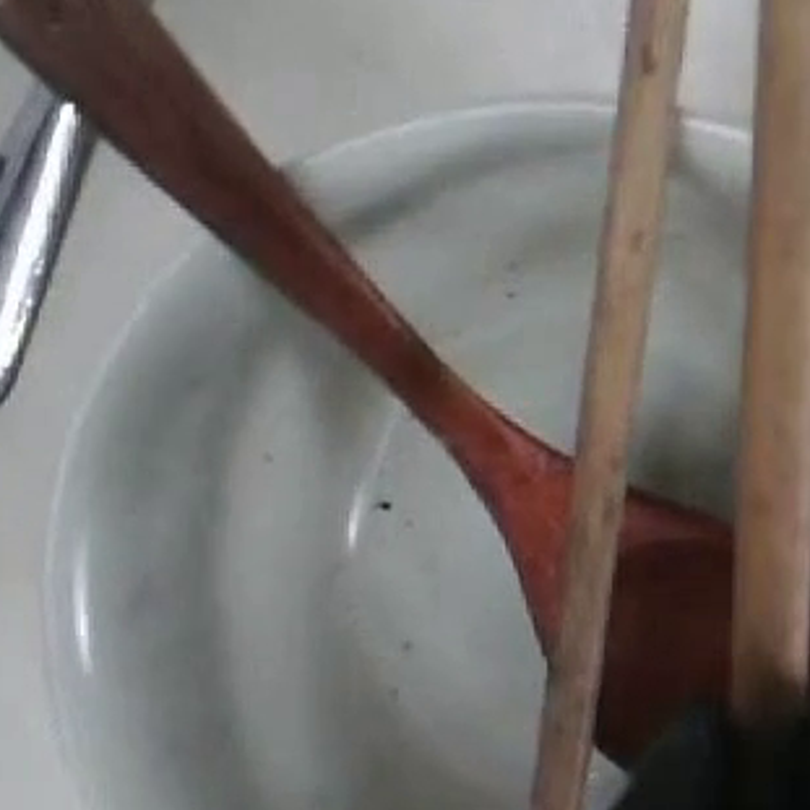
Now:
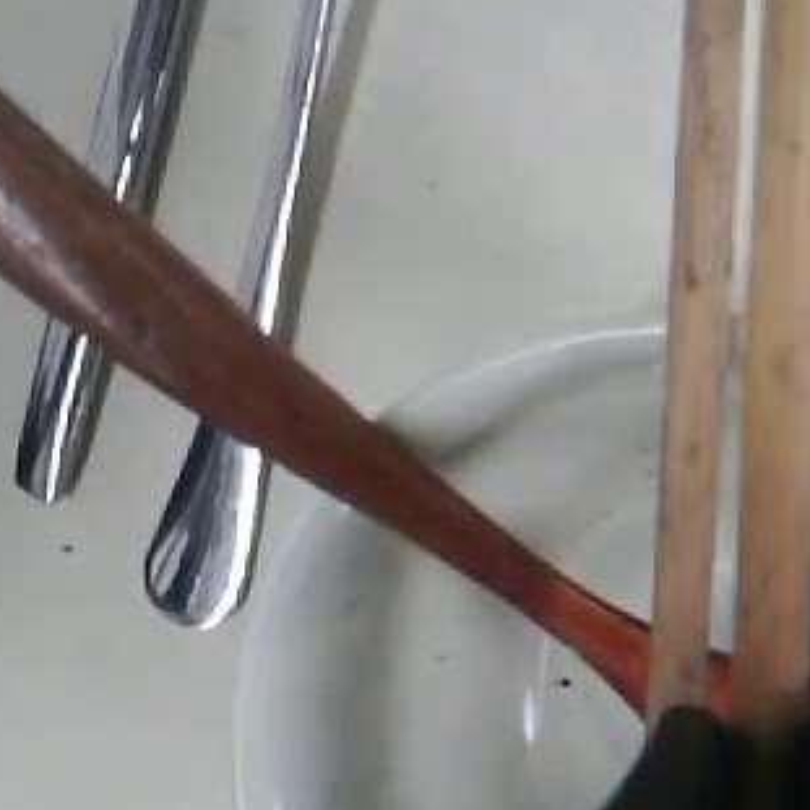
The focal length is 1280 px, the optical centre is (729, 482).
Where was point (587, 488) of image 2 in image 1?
[446, 300]
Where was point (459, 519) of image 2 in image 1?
[362, 298]
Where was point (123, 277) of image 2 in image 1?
out of view
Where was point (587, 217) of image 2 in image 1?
[466, 25]
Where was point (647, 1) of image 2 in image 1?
out of view
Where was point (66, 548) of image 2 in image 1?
out of view
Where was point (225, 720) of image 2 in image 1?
out of view
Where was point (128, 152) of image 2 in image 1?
out of view
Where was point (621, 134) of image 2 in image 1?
out of view
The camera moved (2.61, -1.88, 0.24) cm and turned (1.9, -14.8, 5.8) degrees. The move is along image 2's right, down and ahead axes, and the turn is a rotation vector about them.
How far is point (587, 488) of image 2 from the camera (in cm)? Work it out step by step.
Same point in image 1: (446, 300)
Lens distortion: small
Without the rotation = (446, 300) rotated by (-1.9, 14.8, -5.8) degrees = (767, 359)
Parallax in x = 767 − 587 = 180 px
Pixels from centre = 767 − 729 = 38 px
Depth = (focal length × move right − pixels from centre × move ahead) / parallax = (1280 × 2.61 − 38 × 0.24) / 180 = (3340.8 − 9.12) / 180 = 3331.68 / 180 = 18.5 cm
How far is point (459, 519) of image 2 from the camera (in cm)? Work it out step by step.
Same point in image 1: (362, 298)
Lens distortion: small
Without the rotation = (362, 298) rotated by (-1.9, 14.8, -5.8) degrees = (689, 368)
Parallax in x = 689 − 459 = 230 px
Pixels from centre = 689 − 729 = -40 px
Depth = (focal length × move right − pixels from centre × move ahead) / parallax = (1280 × 2.61 − (-40) × 0.24) / 230 = (3340.8 − (-9.6)) / 230 = 3350.4 / 230 = 14.6 cm
